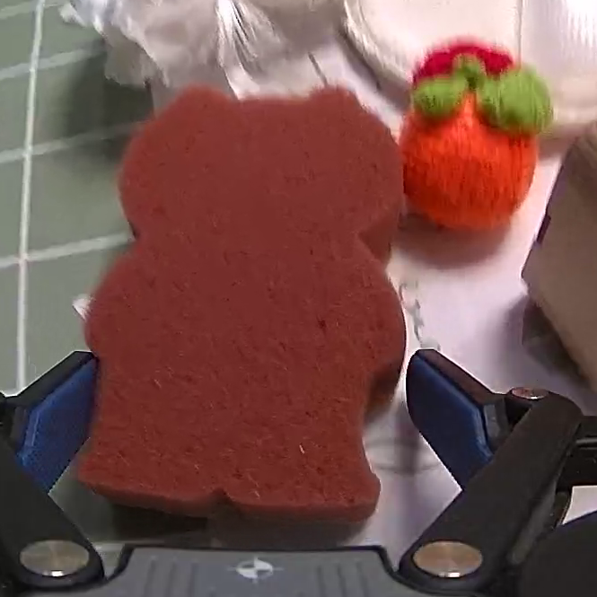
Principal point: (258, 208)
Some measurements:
> From the gripper camera's point of view, where exactly is the red-brown bear-shaped sponge? Please answer with x, y, z in m using the axes x right, y down, z forward.
(-0.001, 0.027, 0.144)
